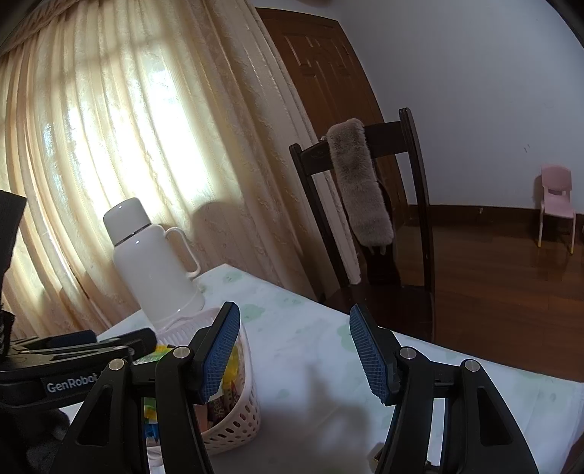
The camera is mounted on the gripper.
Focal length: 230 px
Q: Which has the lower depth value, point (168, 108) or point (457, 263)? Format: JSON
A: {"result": "point (168, 108)"}
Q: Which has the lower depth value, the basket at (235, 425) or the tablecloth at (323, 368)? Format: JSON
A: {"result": "basket"}
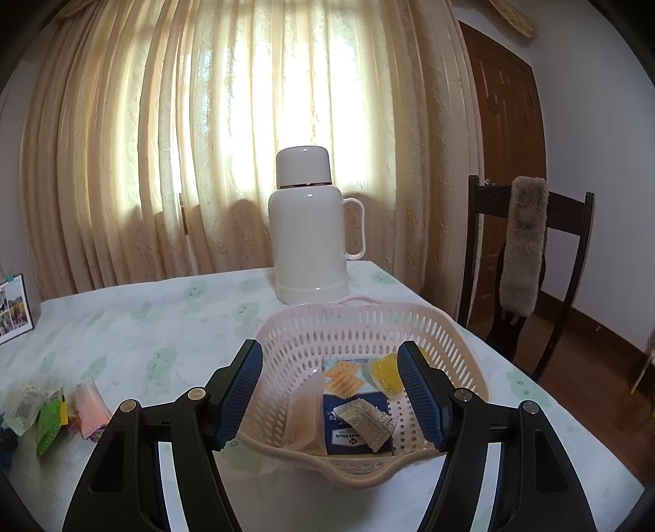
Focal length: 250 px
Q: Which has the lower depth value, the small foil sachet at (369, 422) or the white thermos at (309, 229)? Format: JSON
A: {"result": "small foil sachet"}
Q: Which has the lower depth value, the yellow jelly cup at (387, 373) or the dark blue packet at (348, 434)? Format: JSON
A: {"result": "dark blue packet"}
